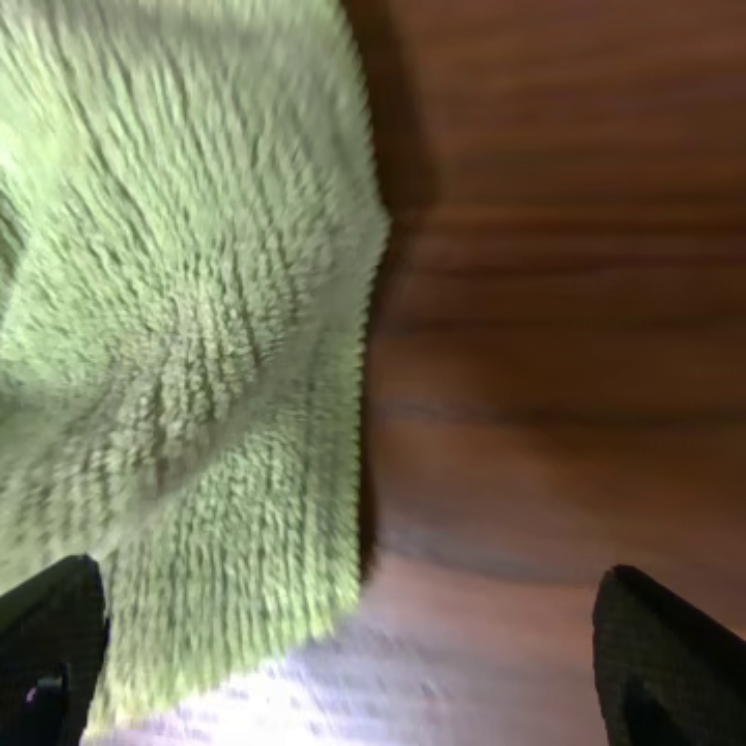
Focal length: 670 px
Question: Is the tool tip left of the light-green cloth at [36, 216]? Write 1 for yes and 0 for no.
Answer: 0

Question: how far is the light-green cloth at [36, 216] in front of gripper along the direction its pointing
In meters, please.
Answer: 0.062

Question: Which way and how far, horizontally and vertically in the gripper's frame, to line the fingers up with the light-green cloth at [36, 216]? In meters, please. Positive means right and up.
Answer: -0.062, 0.044

